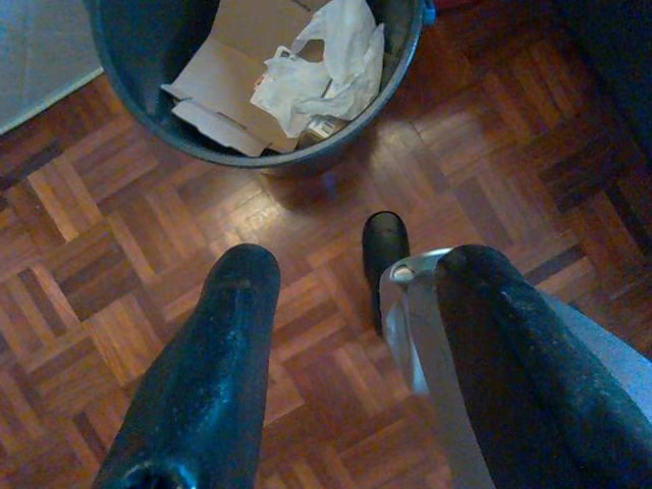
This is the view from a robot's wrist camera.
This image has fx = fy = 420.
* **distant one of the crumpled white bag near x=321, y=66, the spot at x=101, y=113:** spot at x=101, y=113
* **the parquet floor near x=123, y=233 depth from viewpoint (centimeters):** 66
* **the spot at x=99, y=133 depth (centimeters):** 65
